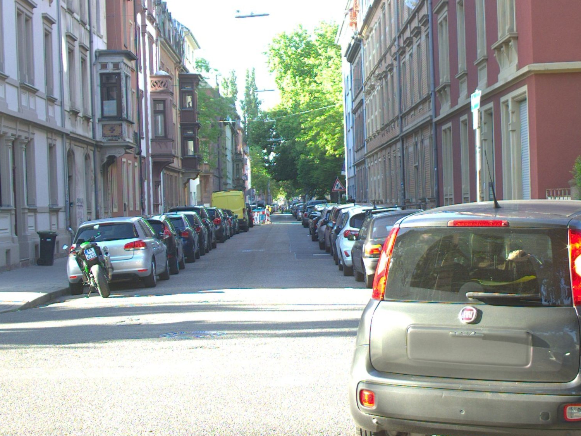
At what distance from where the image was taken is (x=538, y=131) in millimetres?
28477

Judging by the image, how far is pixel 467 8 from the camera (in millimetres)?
38139

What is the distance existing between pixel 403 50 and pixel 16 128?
97.5ft

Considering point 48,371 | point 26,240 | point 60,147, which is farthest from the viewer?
point 60,147

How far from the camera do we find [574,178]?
26.3 m

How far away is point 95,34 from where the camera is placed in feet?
155

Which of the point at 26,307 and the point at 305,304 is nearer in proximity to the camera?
the point at 305,304

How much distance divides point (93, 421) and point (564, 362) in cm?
387

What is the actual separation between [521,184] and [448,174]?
13.1m

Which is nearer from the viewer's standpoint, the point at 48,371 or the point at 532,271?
the point at 532,271

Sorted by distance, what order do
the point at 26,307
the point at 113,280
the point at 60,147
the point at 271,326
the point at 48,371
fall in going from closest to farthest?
1. the point at 48,371
2. the point at 271,326
3. the point at 26,307
4. the point at 113,280
5. the point at 60,147

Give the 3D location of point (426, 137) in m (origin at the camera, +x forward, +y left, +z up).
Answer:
(50.33, -5.15, 3.05)

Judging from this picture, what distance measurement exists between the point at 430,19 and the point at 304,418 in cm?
3978

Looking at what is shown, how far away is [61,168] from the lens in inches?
1556

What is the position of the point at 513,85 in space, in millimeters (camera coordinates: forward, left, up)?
(29524, -4975, 2940)

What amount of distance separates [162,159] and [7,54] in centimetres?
3504

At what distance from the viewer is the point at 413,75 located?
55378 mm

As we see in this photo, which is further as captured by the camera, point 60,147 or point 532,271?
point 60,147

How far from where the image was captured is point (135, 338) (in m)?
15.3

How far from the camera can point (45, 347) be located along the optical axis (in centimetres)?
1438

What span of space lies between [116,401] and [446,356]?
12.8 feet

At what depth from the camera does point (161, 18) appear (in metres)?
69.7

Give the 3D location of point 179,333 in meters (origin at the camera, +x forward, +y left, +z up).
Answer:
(15.54, 1.29, -1.35)
